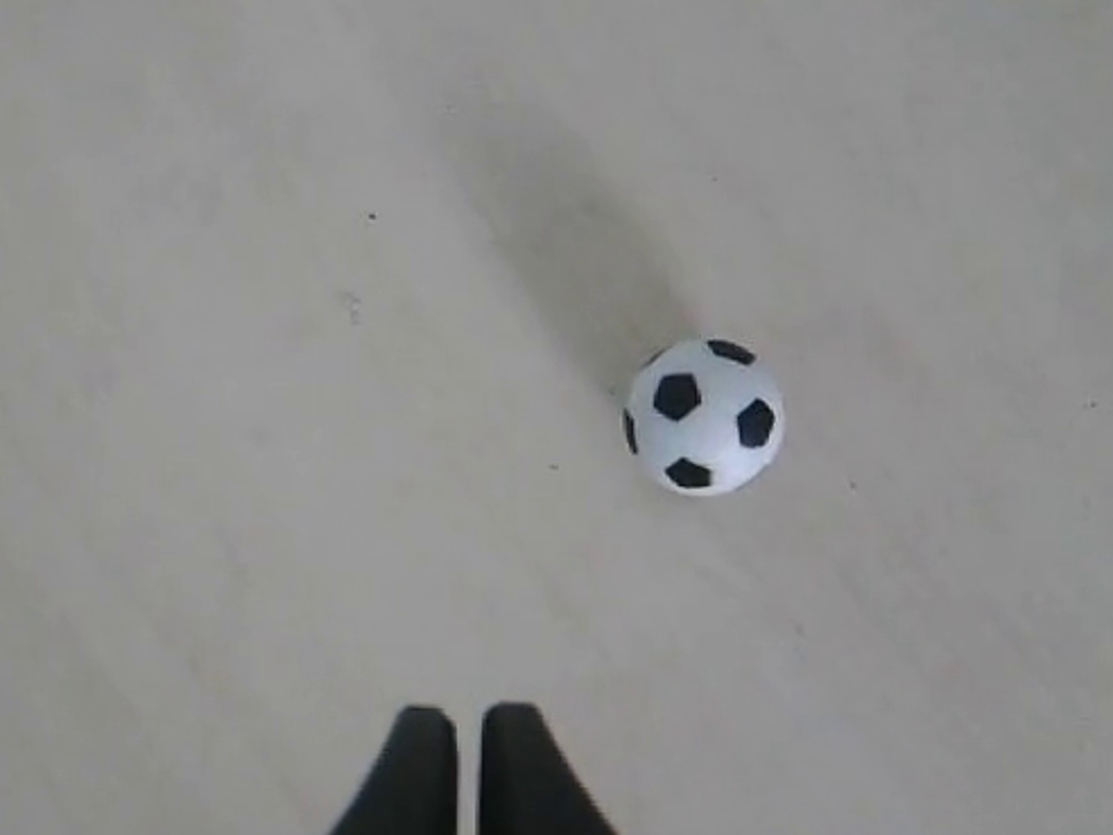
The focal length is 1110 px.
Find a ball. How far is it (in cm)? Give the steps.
Location: (704, 408)
Edge pixels: (625, 417), (783, 417)
Apparent size = 783 - 625 = 158 px
Real size ≈ 3.4 cm
Distance from the camera = focal length · real size / apparent size = 1110 · 3.4 / 158 = 23.9 cm
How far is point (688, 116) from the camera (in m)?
0.279
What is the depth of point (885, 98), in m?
0.275
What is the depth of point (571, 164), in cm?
28.1
